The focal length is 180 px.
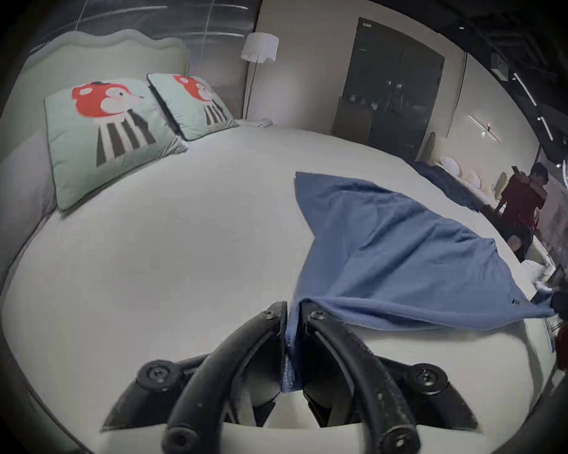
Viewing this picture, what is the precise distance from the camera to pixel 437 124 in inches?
74.21

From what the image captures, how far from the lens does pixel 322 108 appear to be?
7.064 feet

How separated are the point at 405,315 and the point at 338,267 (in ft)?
0.293

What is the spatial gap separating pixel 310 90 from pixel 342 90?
0.439 metres

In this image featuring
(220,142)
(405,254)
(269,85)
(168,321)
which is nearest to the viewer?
(168,321)

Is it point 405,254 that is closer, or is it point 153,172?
point 405,254

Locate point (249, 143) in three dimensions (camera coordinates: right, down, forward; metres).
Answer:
(-0.127, -0.307, 0.613)

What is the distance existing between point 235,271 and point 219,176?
247 mm

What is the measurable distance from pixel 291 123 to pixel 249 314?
2.661 meters

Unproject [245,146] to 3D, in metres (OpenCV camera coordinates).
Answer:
(-0.134, -0.274, 0.569)

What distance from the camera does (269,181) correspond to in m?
0.369

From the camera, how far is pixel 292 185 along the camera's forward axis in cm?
36.7

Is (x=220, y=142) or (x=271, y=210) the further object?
(x=220, y=142)

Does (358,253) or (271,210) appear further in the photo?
(271,210)

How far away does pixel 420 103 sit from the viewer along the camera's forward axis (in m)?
1.787

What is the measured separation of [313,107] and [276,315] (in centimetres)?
271.3

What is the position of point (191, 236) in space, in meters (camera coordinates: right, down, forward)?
(-0.121, 0.012, 0.218)

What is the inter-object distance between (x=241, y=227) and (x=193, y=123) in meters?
0.626

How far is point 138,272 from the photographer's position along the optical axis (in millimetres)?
162

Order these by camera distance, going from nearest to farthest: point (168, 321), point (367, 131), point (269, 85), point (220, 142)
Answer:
point (168, 321) → point (220, 142) → point (367, 131) → point (269, 85)

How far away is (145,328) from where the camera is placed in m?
0.119

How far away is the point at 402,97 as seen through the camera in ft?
5.980

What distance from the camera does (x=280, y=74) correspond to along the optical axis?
1.907 meters
